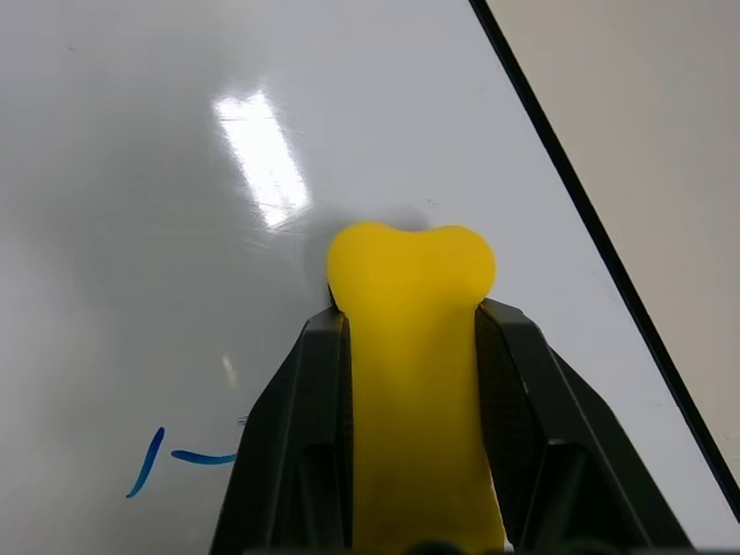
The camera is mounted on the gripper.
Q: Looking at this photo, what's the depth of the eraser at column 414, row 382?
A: 0.087 m
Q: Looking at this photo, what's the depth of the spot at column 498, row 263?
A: 0.113 m
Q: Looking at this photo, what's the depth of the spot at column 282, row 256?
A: 0.105 m
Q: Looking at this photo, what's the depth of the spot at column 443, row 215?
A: 0.112 m
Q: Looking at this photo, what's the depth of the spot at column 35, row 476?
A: 0.093 m
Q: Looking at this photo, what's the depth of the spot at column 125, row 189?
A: 0.100 m
